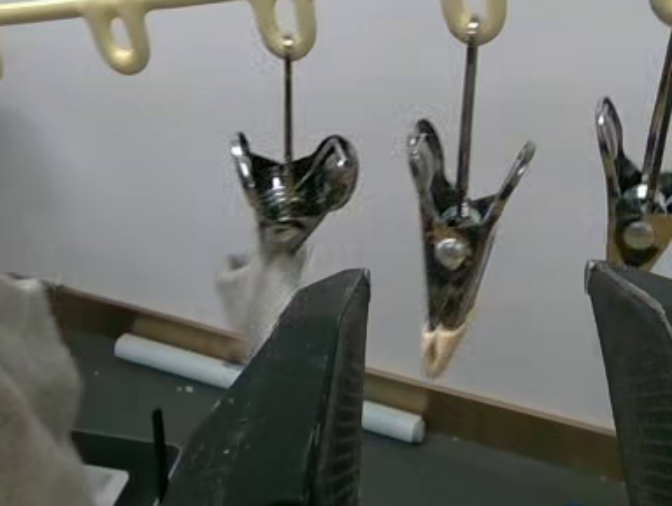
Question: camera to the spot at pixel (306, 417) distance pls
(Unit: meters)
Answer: 0.069 m

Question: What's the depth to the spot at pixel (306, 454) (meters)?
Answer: 0.065 m

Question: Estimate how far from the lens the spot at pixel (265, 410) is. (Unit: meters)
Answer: 0.071 m

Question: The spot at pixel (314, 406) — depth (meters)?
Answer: 0.070 m

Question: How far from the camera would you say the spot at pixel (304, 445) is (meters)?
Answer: 0.066 m

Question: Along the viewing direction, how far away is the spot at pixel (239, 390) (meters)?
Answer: 0.076 m

